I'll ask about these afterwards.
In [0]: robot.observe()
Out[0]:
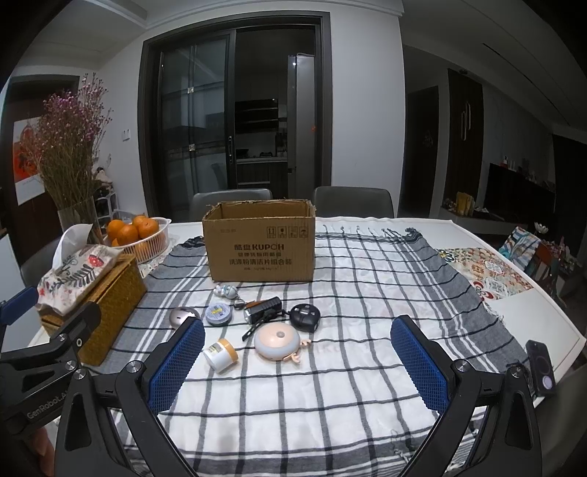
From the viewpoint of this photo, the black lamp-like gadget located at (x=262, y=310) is 15.2 inches away.
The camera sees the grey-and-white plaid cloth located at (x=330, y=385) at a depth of 10.8 inches.
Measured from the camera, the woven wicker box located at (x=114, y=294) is 12.9 inches away.
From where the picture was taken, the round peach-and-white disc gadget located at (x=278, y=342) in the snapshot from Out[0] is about 12.3 inches away.
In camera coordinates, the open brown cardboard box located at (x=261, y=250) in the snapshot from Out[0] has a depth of 18.1 inches.
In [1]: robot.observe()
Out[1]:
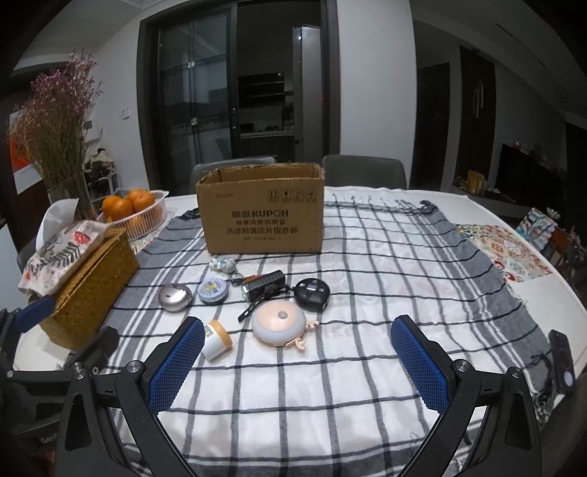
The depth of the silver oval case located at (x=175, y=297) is 12.2 inches.
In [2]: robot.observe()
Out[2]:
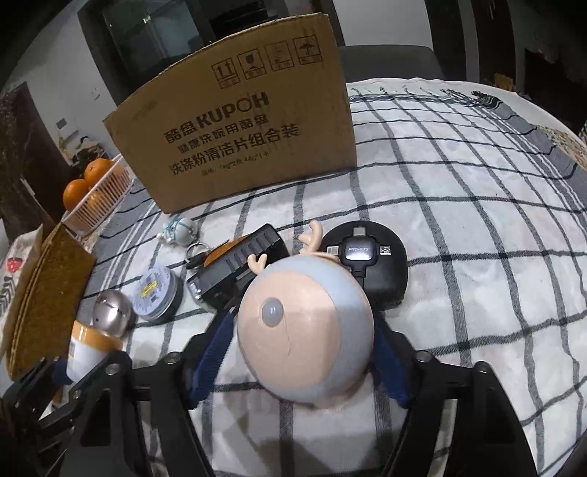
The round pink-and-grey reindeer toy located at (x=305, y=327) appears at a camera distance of 3.3 inches.
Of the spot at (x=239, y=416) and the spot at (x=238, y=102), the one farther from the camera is the spot at (x=238, y=102).
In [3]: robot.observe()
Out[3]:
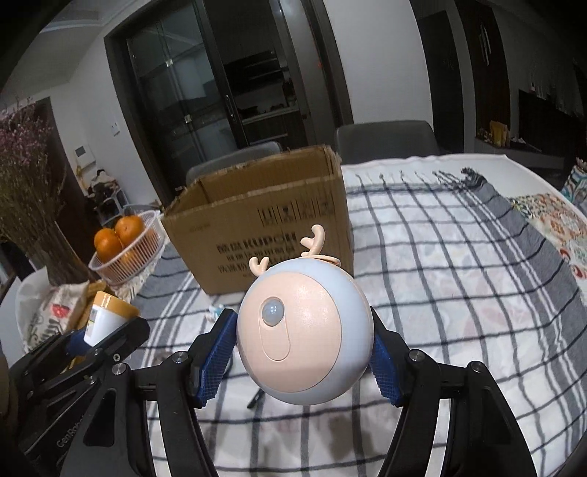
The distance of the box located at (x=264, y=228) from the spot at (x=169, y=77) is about 66.8 inches.
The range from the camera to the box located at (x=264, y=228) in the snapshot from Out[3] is 10.0 inches.
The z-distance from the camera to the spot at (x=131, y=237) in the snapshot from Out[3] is 16.9 inches.
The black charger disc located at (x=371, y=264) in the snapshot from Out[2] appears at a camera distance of 4.5 inches.
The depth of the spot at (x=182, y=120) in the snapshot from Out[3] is 50.9 inches.
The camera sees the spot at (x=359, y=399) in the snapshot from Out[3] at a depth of 7.2 inches.
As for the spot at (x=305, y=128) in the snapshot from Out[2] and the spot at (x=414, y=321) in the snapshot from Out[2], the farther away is the spot at (x=305, y=128) in the snapshot from Out[2].
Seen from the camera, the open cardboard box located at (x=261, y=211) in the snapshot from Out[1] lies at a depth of 15.5 inches.
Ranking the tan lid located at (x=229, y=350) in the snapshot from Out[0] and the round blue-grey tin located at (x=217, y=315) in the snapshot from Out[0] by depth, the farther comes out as the round blue-grey tin.
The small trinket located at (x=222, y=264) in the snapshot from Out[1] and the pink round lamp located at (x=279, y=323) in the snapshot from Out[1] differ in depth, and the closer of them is the pink round lamp.
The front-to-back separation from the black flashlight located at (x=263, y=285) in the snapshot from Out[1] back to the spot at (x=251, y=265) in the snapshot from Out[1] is 3.2 inches.
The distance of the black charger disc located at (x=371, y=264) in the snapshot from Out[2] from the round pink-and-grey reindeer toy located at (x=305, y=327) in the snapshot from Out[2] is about 2.0 inches.
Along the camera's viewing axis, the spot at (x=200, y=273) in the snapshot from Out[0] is 20.9 inches out.
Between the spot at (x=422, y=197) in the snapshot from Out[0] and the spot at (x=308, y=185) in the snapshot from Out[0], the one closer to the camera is the spot at (x=308, y=185) in the snapshot from Out[0].
